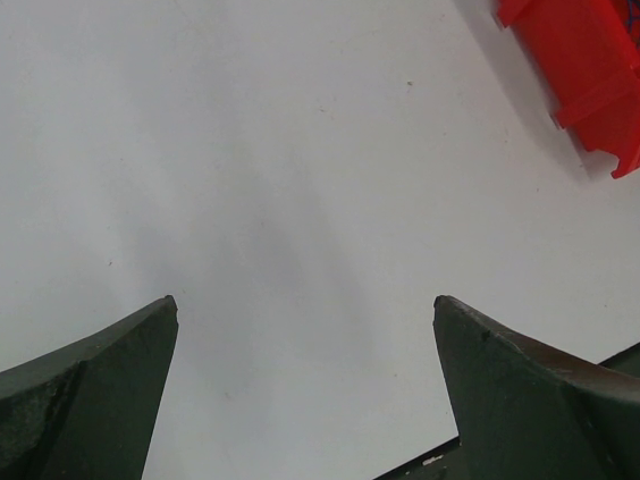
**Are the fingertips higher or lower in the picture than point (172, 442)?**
higher

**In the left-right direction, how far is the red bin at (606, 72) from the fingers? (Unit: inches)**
7.6 inches right

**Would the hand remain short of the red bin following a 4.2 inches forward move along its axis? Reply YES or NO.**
YES

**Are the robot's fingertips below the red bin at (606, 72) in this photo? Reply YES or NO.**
YES

